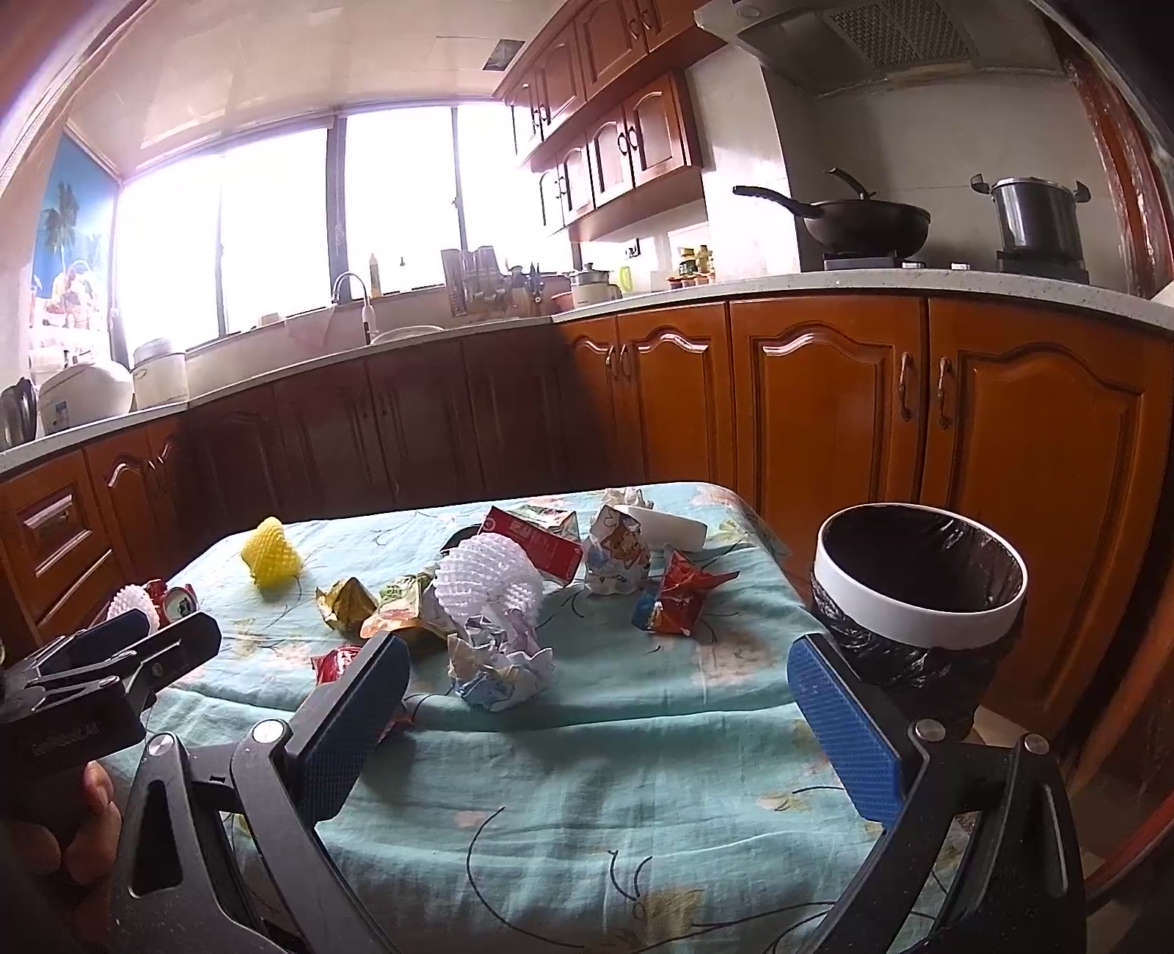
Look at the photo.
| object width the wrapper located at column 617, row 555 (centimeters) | 4.9 |
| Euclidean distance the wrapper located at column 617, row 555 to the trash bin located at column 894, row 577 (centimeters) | 30.3 |
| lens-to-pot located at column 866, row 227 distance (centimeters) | 70.3 |
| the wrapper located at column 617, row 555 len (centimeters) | 6.9 |
